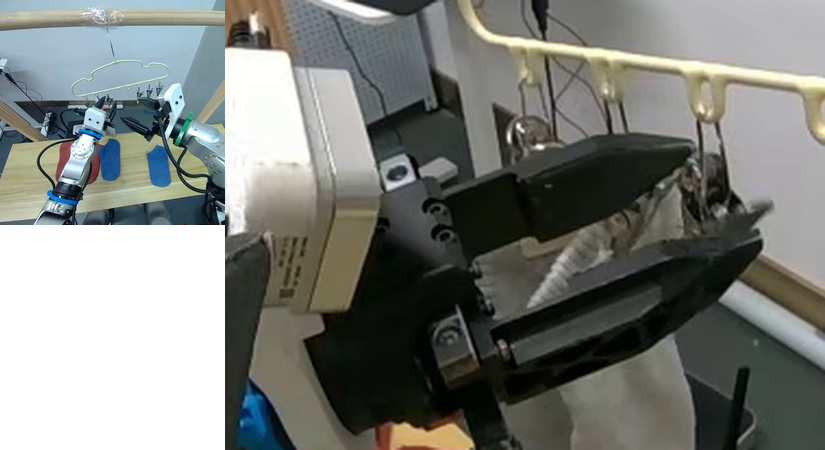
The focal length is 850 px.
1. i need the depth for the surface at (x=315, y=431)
Around 20.8 cm.
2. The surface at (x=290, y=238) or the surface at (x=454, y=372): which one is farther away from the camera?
The surface at (x=454, y=372), by depth.
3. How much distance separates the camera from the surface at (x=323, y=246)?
I'd estimate 15.2 cm.
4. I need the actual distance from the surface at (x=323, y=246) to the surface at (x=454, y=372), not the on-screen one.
~5.6 cm
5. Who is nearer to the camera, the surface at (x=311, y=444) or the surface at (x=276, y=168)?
The surface at (x=276, y=168), it seems.
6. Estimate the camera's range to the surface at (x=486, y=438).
Looks like 19.1 cm.
